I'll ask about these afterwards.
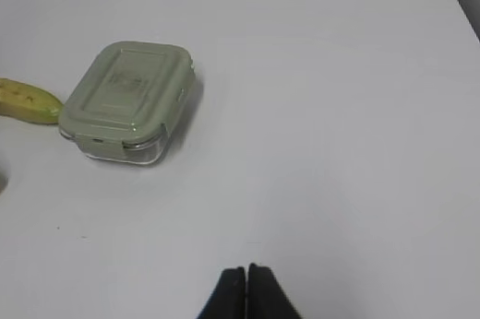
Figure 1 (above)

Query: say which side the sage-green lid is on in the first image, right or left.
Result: left
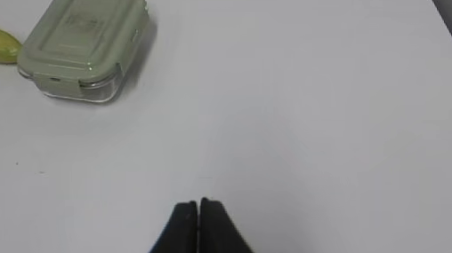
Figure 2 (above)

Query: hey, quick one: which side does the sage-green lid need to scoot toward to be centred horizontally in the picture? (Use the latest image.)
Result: right
